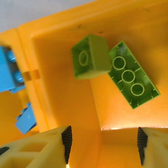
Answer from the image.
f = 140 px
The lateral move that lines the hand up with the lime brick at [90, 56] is 11 millimetres left.
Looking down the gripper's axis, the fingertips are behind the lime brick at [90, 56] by 38 millimetres.
